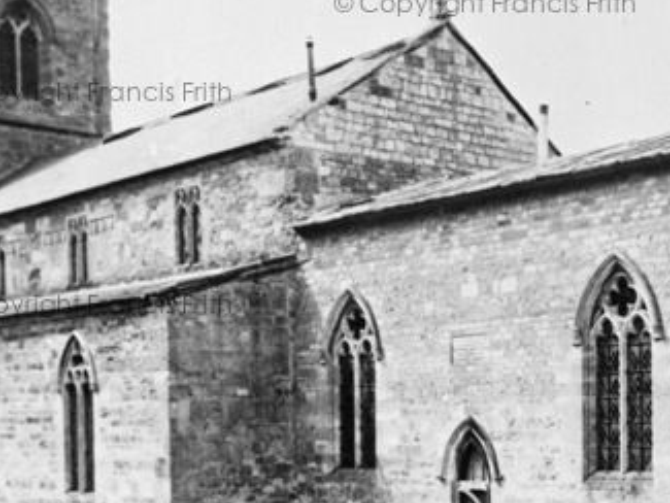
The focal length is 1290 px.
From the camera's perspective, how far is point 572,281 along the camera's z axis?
17477 millimetres

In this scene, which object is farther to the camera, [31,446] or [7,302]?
[7,302]

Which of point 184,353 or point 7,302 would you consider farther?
point 7,302

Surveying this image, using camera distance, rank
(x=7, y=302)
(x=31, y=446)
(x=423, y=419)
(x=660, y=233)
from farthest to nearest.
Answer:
(x=7, y=302) → (x=31, y=446) → (x=423, y=419) → (x=660, y=233)

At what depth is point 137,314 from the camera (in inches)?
848

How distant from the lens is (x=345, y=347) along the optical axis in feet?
70.6

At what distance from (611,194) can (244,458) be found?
7990 mm

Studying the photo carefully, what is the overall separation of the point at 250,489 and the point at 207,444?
3.68 ft

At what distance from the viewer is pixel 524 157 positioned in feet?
84.7

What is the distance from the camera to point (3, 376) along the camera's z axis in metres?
25.3

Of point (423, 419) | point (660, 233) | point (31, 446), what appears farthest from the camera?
point (31, 446)

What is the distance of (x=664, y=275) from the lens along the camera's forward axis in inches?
641

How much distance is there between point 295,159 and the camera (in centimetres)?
2269

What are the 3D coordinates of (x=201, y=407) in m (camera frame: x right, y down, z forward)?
(-2.14, 2.51, 21.05)

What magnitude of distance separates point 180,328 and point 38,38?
19031 mm

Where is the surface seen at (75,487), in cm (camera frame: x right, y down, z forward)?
(-453, 415, 2316)

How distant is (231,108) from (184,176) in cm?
444

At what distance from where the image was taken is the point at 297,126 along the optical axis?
74.5ft

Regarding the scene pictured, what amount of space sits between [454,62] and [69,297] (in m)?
8.80

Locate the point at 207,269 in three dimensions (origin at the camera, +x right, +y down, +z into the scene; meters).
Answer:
(-2.32, 0.33, 24.07)

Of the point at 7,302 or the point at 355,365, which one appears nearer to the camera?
the point at 355,365

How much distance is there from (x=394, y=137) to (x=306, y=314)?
4.05 m

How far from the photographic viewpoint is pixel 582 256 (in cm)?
1737
